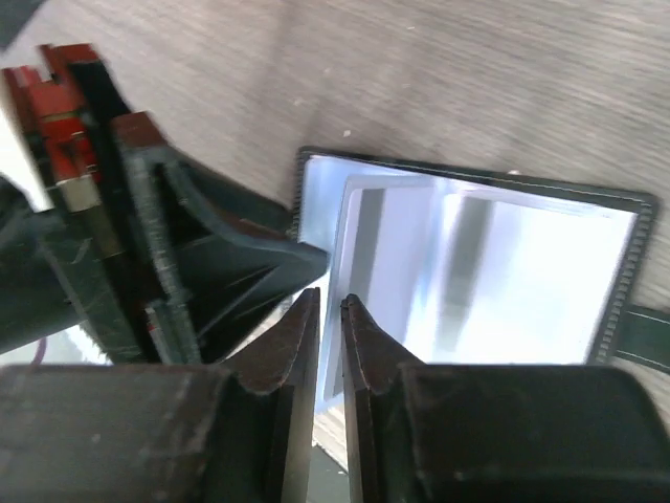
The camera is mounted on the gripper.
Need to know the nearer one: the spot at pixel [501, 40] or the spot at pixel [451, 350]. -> the spot at pixel [501, 40]
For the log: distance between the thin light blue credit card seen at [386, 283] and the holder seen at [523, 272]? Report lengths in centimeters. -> about 5.5 cm
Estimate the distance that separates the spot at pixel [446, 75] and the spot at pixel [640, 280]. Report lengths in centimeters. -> about 10.9 cm
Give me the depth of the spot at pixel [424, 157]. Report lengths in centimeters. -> about 18.3 cm
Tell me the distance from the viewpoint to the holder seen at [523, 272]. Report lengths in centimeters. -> about 16.5 cm
